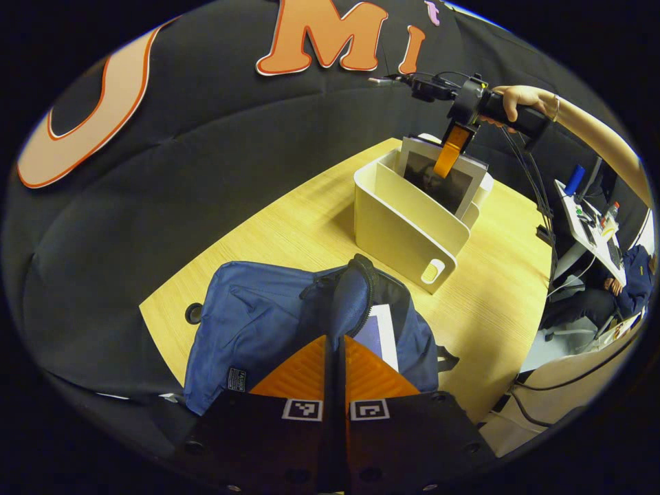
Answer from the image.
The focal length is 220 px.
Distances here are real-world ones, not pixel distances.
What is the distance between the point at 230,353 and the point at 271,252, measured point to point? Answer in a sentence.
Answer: My estimate is 28.5cm.
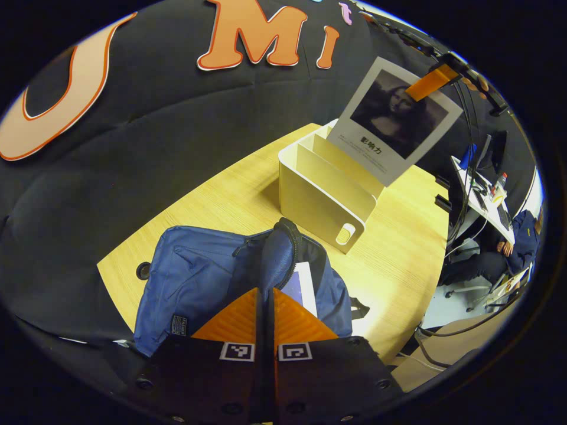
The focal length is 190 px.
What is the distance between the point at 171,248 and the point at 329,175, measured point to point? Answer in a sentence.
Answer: My estimate is 38.8cm.
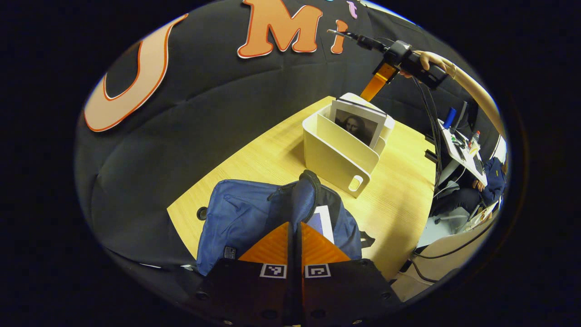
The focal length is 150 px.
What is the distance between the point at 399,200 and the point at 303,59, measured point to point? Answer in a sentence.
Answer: My estimate is 72.2cm.
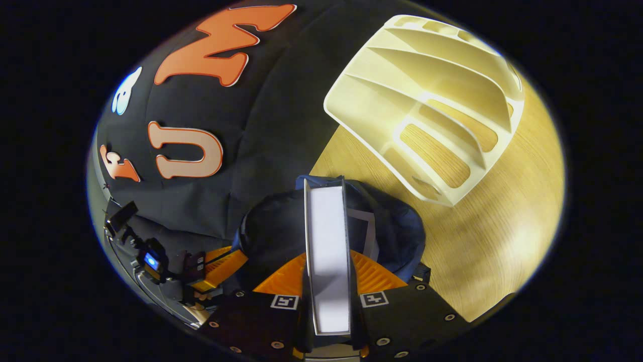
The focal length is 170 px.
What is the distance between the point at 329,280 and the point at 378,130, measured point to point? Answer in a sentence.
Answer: My estimate is 29.3cm.
